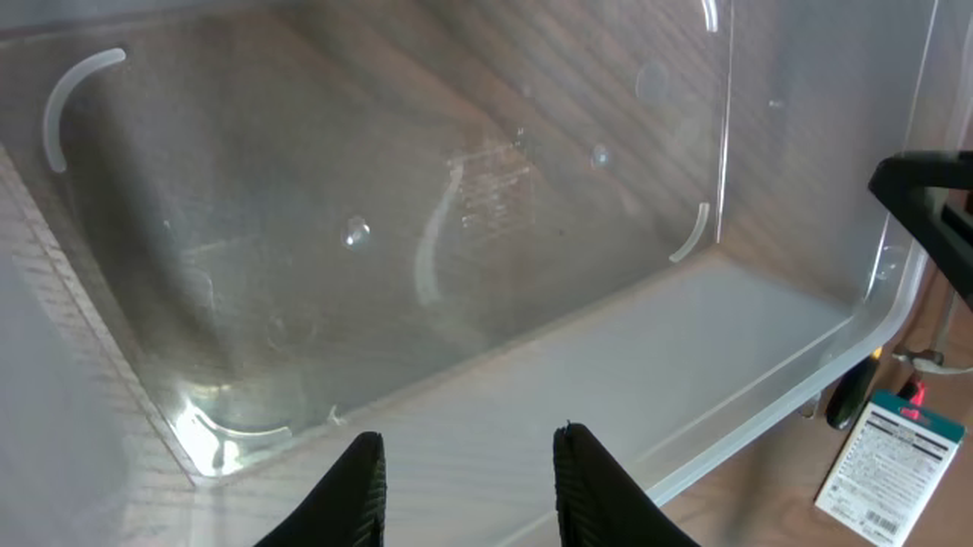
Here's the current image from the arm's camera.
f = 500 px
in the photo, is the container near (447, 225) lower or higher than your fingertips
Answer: In the photo, the container near (447, 225) appears higher than the fingertips.
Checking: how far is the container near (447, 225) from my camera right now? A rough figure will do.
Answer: 21 cm from the camera.
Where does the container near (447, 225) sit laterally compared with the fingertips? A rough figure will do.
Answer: Maybe 2 cm left.
